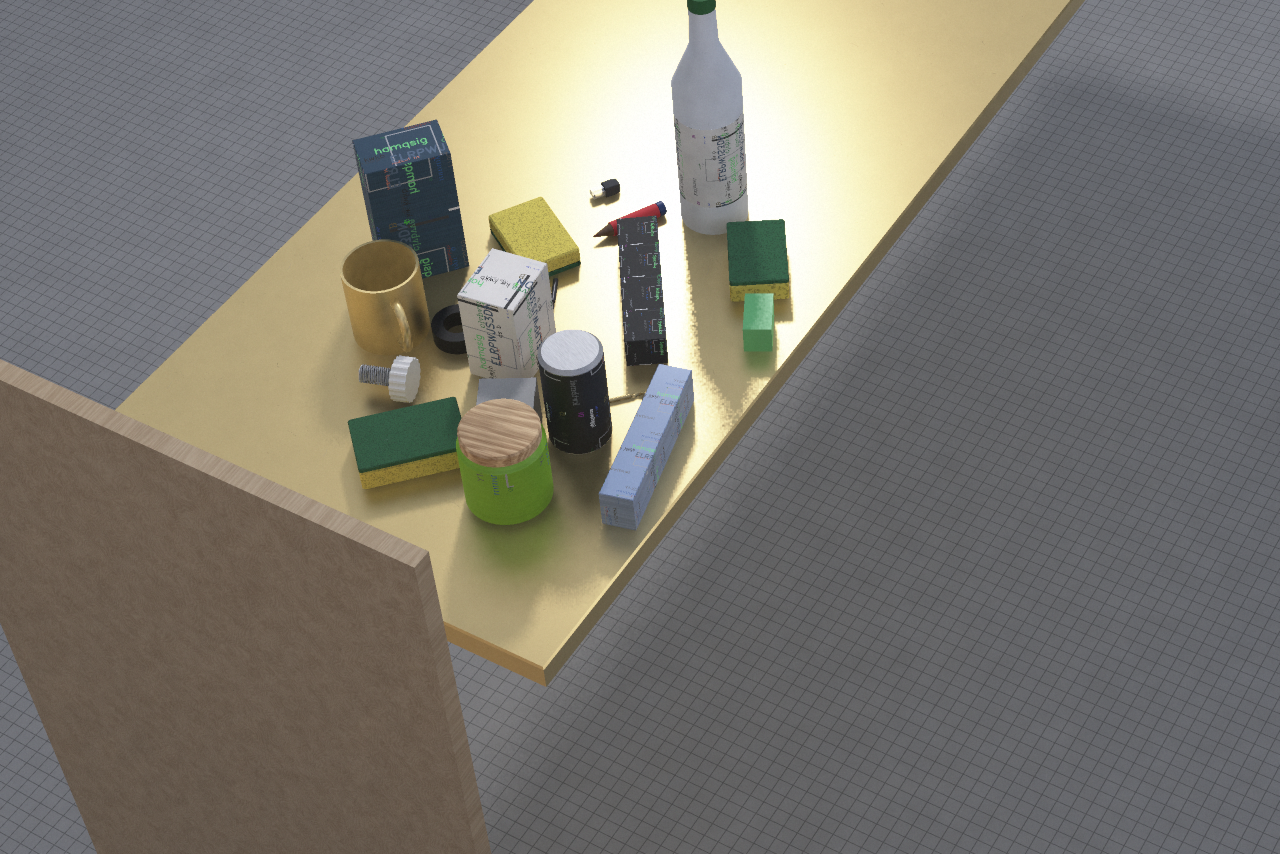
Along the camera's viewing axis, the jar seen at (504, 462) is 231 cm out.
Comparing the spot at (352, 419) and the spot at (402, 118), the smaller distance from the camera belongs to the spot at (352, 419).
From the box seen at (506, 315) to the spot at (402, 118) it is 184 cm.
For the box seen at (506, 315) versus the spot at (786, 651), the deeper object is the spot at (786, 651).
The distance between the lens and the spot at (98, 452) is 212 cm.
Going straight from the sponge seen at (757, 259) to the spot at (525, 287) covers 28 cm.
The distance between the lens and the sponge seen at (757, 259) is 258 cm.
